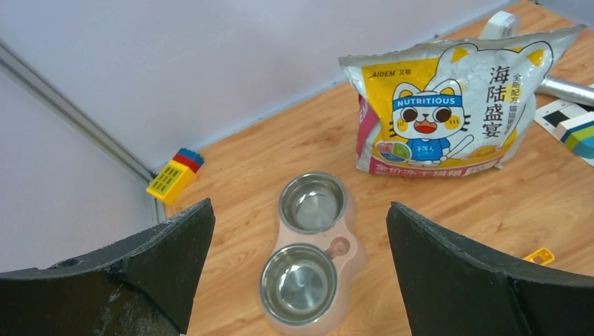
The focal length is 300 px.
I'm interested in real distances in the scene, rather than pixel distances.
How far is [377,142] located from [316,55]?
0.363m

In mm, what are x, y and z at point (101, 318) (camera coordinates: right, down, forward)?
(-44, 32, 66)

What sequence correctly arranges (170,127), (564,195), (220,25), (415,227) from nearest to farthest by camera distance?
(415,227)
(564,195)
(220,25)
(170,127)

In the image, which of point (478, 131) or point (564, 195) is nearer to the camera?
point (478, 131)

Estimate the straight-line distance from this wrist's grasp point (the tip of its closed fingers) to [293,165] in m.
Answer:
0.554

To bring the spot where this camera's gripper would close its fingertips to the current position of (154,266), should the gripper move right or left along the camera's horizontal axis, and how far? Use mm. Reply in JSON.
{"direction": "left", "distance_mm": 42}

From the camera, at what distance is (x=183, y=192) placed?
2.396 ft

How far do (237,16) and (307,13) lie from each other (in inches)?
6.24

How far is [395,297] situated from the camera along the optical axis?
0.504 m

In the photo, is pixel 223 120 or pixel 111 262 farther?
pixel 223 120

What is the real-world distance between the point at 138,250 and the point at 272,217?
1.843 ft

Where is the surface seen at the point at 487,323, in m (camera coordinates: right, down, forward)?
(0.043, 0.036, 0.070)

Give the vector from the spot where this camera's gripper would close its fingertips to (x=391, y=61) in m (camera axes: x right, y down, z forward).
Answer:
(0.128, -0.173, 0.280)

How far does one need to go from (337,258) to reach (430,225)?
1.370ft

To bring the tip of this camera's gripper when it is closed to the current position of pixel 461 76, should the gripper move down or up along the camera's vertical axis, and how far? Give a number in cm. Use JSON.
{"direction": "up", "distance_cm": 14.9}

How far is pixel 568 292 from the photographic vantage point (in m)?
0.049

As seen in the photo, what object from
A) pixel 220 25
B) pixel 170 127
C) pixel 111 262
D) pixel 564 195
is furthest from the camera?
pixel 170 127

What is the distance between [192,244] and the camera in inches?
4.77

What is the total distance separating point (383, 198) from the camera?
0.605 metres

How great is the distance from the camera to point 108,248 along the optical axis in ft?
0.281

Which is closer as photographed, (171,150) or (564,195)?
(564,195)

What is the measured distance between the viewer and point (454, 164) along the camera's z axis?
0.511 metres

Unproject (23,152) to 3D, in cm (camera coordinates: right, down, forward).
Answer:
(-44.0, -3.0, 47.3)

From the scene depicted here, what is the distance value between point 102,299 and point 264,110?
77.7 cm

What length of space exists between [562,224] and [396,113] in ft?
1.129

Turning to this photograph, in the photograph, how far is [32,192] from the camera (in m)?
0.455

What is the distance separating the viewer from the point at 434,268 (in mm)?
97
